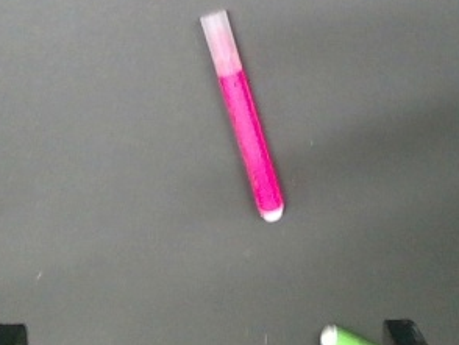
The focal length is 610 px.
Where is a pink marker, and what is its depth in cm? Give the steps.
Pixel: (233, 80)
Opposite edges: (212, 12), (275, 220)
Apparent span = sqrt((275 - 212)^2 + (220 - 12)^2) = 217 px
True span ≈ 13.5 cm
Distance = focal length * true span / apparent span = 610 * 13.5 / 217 = 37.9 cm
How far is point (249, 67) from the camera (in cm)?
36.5
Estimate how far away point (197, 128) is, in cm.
37.4
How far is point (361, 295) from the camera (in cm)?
41.5
